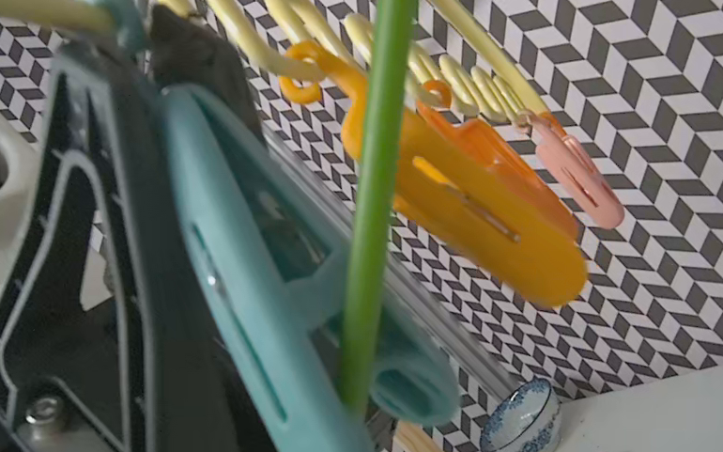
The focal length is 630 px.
Report the depth value at the spot at (531,51).
=> Its depth is about 60.3 cm.
Report the depth value at the spot at (29,278).
=> Its depth is about 11.1 cm.
Report the depth value at the spot at (590,342).
=> Its depth is about 78.3 cm.
Report the depth value at the spot at (702,225).
=> Its depth is about 60.5 cm.
Report the depth value at the spot at (691,14).
=> Its depth is about 50.8 cm.
